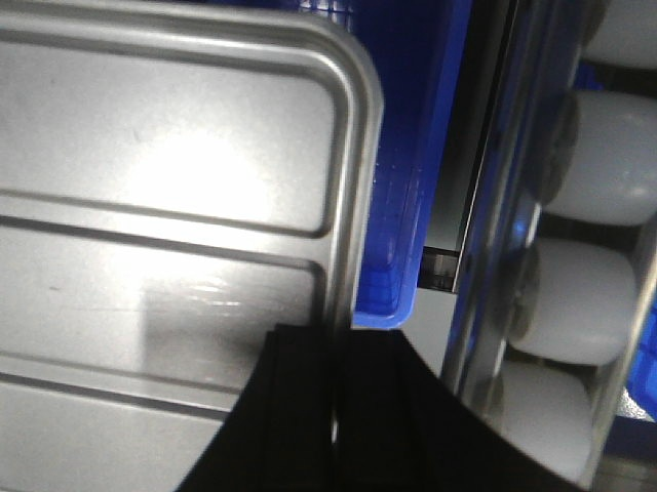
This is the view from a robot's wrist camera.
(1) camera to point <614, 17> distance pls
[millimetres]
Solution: approx. 143 mm
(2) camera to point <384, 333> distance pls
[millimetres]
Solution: approx. 109 mm
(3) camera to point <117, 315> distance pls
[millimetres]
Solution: approx. 127 mm
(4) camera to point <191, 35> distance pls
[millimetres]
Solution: approx. 102 mm
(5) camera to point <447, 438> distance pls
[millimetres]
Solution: approx. 73 mm
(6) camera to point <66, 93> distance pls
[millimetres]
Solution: approx. 112 mm
